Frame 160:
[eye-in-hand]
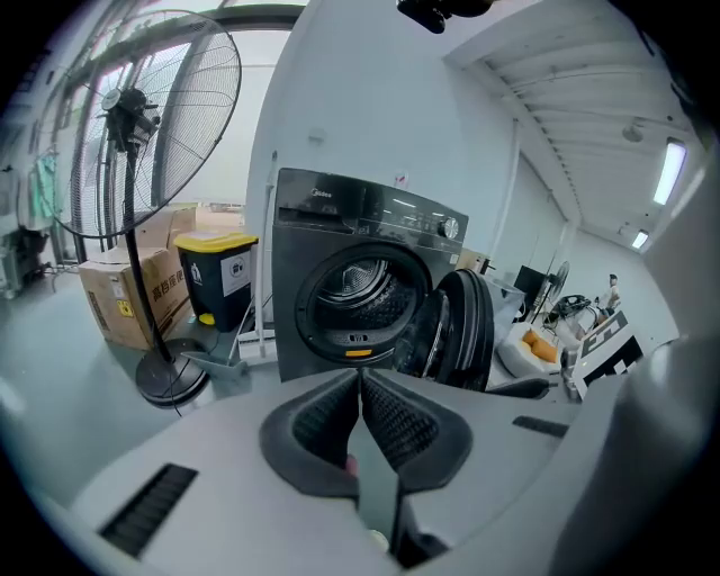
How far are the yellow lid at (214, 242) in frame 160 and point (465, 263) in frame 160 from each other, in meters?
2.054
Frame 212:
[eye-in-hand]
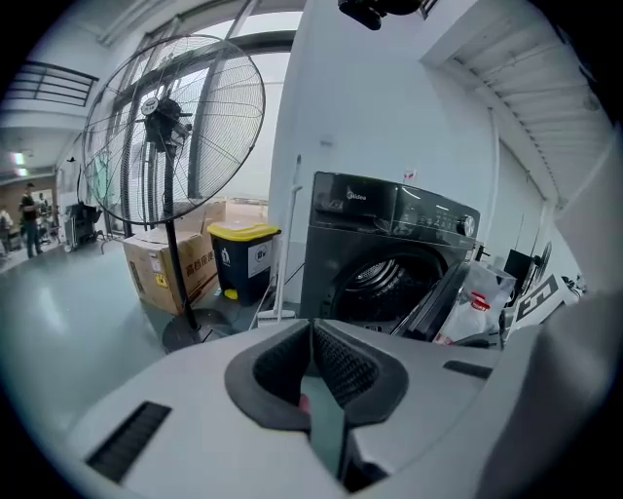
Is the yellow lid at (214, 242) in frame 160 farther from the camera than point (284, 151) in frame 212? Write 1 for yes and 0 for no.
0
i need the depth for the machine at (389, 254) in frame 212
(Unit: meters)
0.375
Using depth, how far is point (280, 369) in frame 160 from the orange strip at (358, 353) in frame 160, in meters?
0.310
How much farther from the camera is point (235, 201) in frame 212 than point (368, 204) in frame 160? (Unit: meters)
1.011
